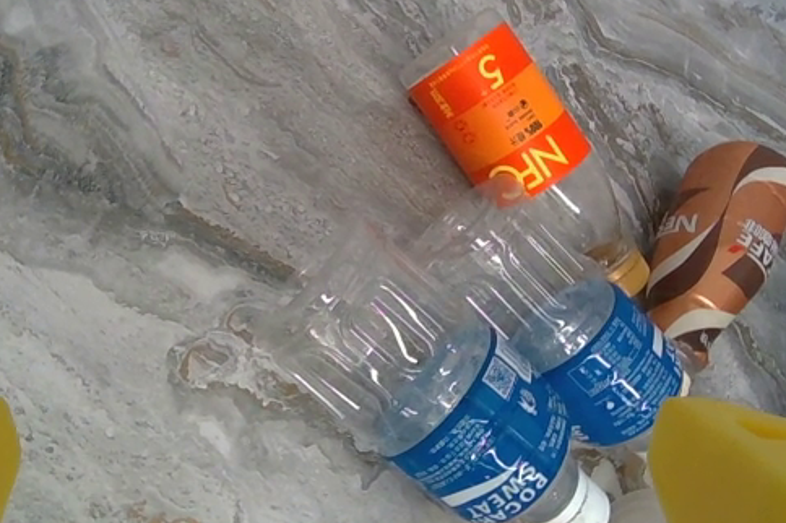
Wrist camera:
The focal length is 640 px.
Q: Which is in closer range of the fingertips, the brown bottle located at <721, 233> or the blue-labelled bottle located at <504, 259>? Answer in a sentence.
A: Of the two candidates, the brown bottle located at <721, 233> and the blue-labelled bottle located at <504, 259>, the one nearest the TCP is the blue-labelled bottle.
Q: Does the direction the gripper faces take it within 3.8 centimeters of the orange-label bottle located at <494, 108>? Yes or no?
A: No.
